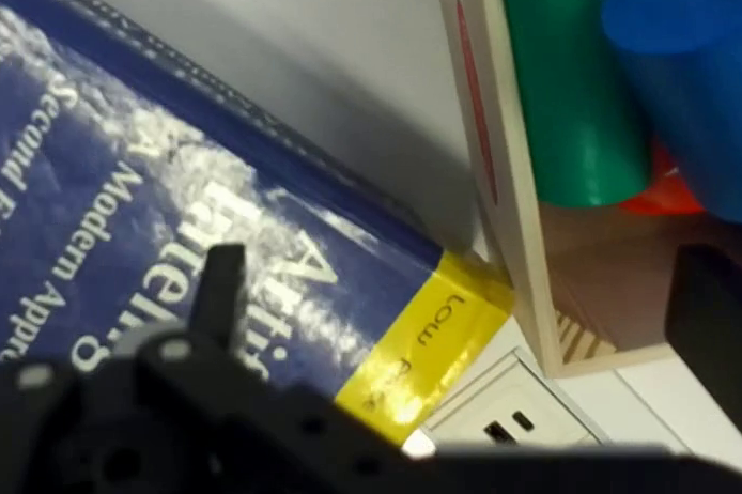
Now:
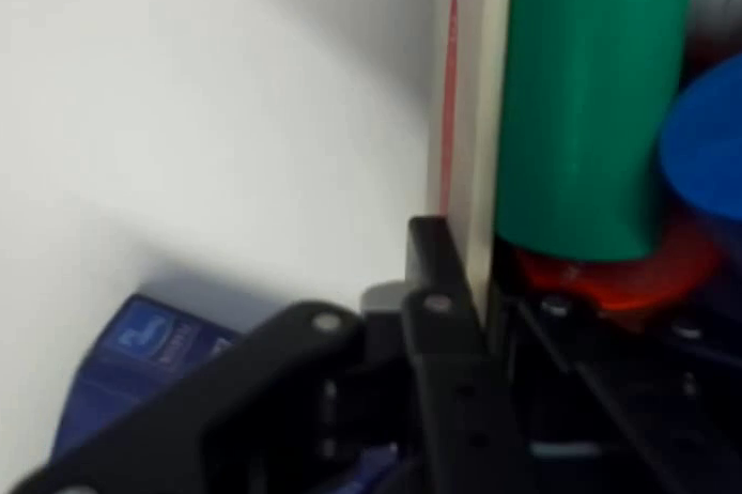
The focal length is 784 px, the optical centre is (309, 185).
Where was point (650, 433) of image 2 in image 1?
on the gripper
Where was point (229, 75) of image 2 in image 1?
out of view
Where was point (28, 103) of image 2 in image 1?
out of view
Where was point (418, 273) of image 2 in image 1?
on the gripper
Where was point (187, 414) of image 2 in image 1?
on the gripper
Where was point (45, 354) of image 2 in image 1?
out of view
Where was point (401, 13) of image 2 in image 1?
out of view
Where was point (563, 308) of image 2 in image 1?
on the gripper
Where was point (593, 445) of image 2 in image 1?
on the gripper
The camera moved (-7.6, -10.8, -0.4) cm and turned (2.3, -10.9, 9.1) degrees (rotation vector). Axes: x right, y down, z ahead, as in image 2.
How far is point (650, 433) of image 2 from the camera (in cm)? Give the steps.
Same point in image 1: it moves with the camera, so can't triangulate
Depth ≈ 9.0 cm
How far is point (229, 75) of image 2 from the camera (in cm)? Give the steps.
Same point in image 1: out of view, so can't triangulate
Depth ≈ 21.1 cm
